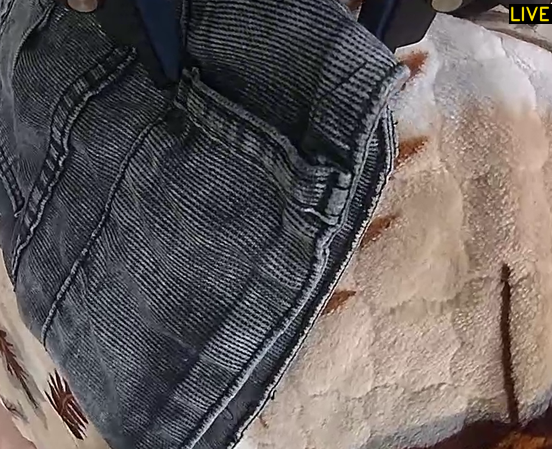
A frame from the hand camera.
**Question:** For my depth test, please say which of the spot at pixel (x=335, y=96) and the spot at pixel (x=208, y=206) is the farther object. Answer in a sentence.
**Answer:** The spot at pixel (x=208, y=206), it's more distant.

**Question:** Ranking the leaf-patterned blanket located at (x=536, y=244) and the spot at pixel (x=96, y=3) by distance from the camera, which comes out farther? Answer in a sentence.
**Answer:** The leaf-patterned blanket located at (x=536, y=244) is further.

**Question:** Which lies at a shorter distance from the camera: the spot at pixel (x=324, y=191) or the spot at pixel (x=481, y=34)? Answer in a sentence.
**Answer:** That would be the spot at pixel (x=324, y=191).

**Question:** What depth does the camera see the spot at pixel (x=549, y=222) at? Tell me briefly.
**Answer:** 9.2 cm.

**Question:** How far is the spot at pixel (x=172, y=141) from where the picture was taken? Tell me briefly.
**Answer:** Close to 10.4 cm.

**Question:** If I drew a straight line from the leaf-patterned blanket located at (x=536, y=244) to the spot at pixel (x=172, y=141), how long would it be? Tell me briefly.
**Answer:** 10.0 cm or so.

